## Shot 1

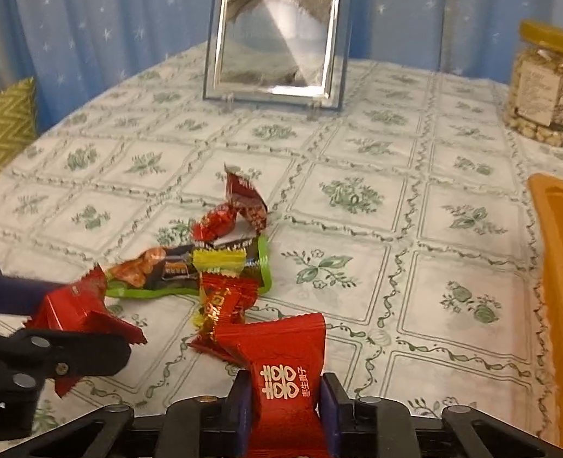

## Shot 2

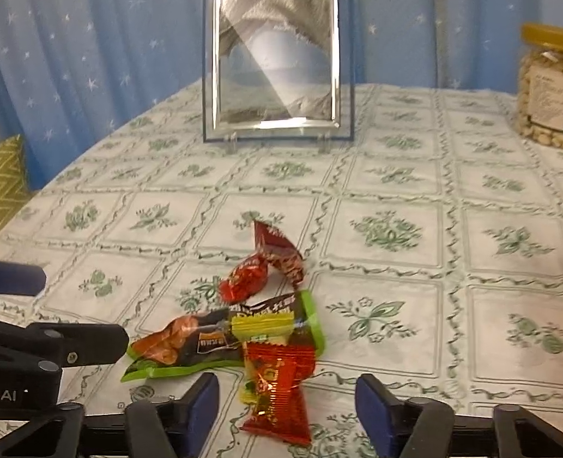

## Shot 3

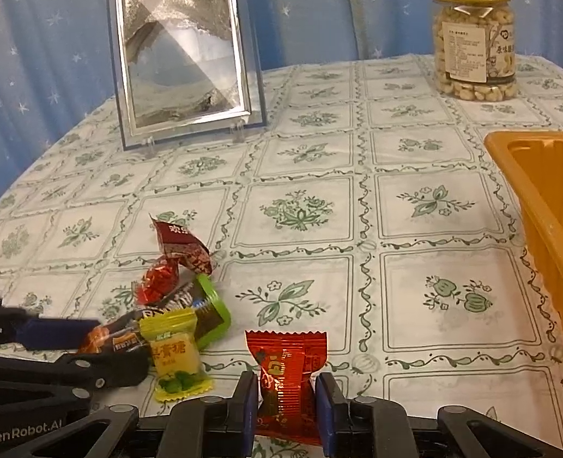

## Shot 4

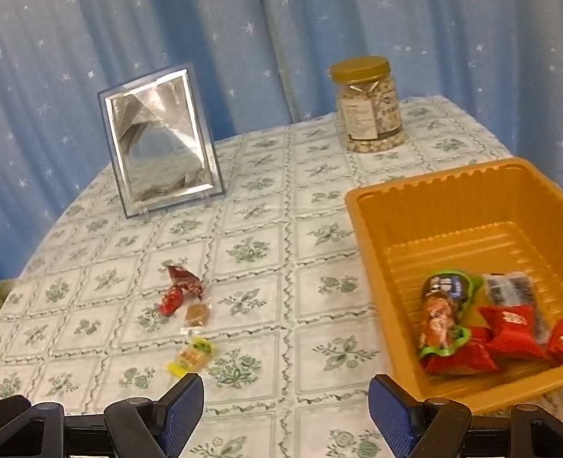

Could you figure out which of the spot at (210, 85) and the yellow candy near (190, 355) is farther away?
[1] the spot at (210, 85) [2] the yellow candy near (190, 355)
1
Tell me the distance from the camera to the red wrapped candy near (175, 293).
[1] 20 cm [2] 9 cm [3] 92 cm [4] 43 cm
4
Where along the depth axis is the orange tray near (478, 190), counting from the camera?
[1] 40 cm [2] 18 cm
1
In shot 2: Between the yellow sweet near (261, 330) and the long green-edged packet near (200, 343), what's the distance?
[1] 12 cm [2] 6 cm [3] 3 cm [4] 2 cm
3
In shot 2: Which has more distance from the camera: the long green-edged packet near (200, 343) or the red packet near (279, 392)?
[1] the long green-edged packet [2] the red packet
1
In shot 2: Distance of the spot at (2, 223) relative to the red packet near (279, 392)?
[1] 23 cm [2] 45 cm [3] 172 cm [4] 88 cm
4
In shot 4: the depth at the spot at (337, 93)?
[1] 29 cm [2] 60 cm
2
